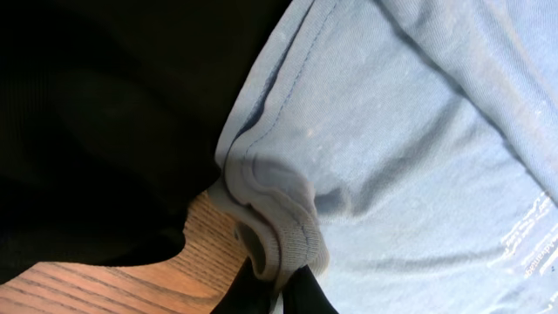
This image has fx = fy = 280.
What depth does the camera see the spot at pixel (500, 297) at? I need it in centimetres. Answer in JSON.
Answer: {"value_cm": 24.6}
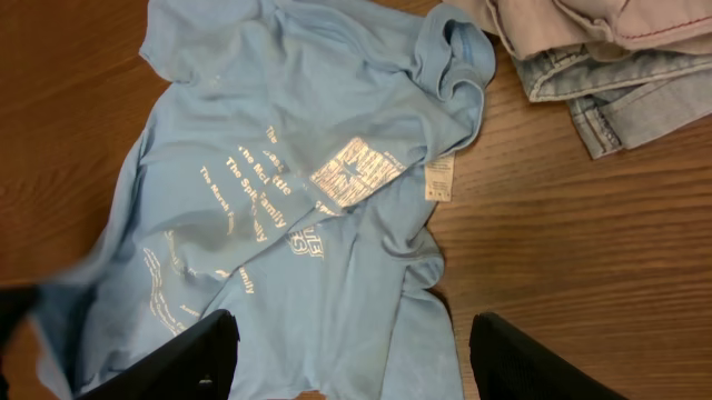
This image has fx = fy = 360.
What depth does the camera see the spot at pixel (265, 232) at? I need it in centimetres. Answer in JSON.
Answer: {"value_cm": 34.3}
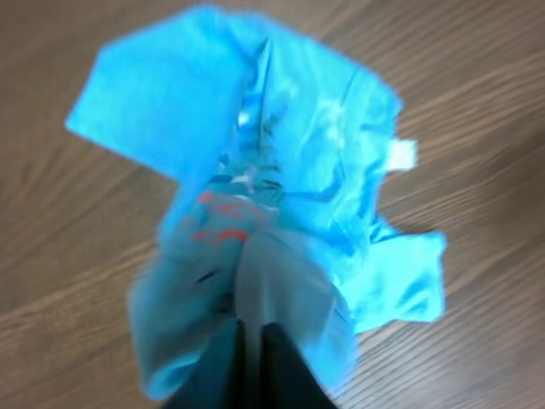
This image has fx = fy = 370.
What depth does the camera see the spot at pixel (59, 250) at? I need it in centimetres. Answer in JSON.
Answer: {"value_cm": 35.0}
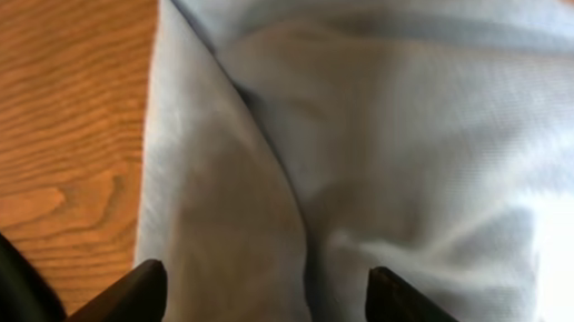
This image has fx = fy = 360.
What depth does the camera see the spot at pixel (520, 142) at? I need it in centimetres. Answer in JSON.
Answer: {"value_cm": 10.3}
